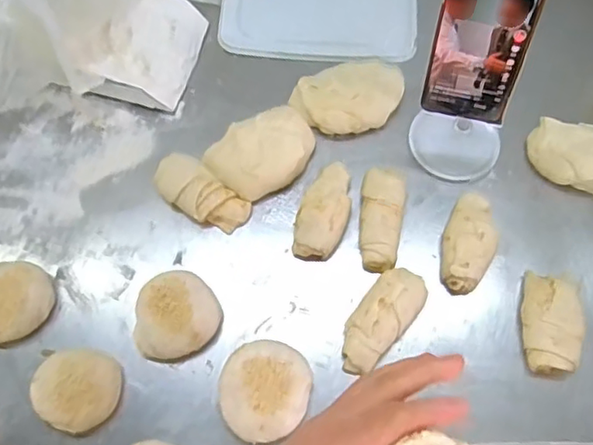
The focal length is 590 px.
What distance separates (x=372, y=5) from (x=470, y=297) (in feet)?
1.221

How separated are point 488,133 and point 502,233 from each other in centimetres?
11.1

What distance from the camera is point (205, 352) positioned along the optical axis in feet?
1.813

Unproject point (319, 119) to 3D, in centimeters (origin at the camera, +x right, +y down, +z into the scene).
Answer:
(2.5, -10.9, 62.2)

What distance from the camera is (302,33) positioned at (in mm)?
697

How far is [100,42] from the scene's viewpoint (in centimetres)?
67.8

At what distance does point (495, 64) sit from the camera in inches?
19.18

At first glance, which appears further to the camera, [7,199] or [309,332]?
[7,199]

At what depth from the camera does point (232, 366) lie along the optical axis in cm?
52.4

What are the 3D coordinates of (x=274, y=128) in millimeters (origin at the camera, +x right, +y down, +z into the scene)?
(-22, -95, 594)

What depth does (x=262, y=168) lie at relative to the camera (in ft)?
1.946

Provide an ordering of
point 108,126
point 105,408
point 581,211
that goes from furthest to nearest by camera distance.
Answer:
1. point 108,126
2. point 581,211
3. point 105,408

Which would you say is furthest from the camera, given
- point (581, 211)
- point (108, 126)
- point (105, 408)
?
point (108, 126)

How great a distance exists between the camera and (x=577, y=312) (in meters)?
0.523

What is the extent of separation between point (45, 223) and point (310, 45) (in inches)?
13.69

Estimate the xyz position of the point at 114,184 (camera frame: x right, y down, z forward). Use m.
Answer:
(-0.188, -0.040, 0.627)

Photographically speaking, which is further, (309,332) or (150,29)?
(150,29)

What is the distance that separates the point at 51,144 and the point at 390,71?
372 mm

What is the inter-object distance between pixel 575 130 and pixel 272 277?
33.7 cm

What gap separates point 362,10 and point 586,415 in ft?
1.649

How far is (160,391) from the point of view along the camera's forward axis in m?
0.542

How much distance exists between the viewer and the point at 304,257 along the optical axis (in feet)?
1.896

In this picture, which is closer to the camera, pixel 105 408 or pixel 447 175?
pixel 105 408
